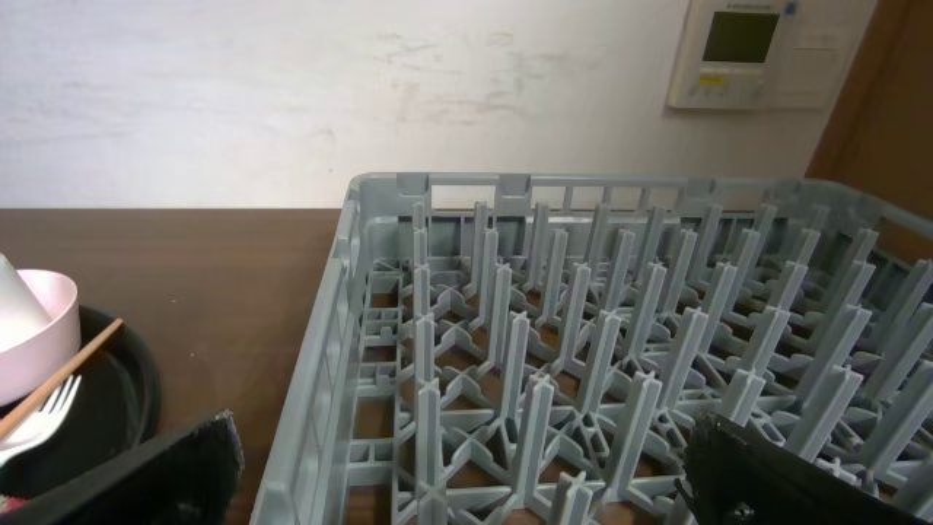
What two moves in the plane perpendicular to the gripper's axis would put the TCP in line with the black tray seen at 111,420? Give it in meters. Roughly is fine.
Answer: The gripper should go 0.23 meters left and 0.15 meters down.
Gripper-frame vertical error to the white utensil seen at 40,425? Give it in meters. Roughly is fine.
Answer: Move 0.14 meters down.
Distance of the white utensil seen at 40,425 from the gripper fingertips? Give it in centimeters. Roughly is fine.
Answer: The gap is 33 centimeters.
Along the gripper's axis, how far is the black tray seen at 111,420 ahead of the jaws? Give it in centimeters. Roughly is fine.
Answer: The black tray seen at 111,420 is 16 centimeters ahead.
